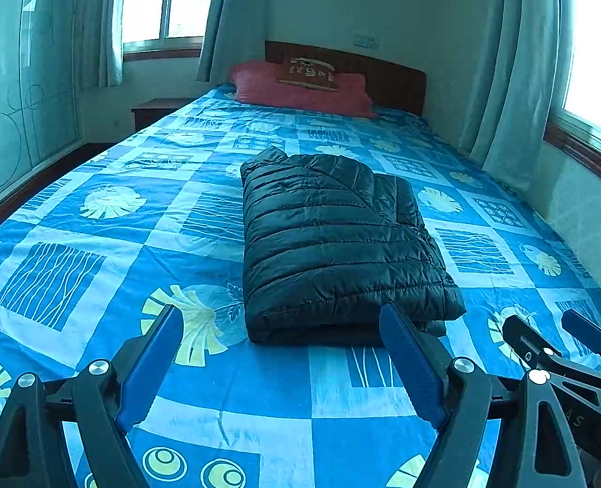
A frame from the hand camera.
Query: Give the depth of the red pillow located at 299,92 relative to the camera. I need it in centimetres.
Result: 137.6
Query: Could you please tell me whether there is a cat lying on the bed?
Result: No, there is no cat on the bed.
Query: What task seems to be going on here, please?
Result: Folding a dark puffy jacket
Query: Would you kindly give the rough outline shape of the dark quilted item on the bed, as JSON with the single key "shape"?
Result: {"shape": "rectangular"}
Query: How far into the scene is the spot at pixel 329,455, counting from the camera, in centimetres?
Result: 20.0
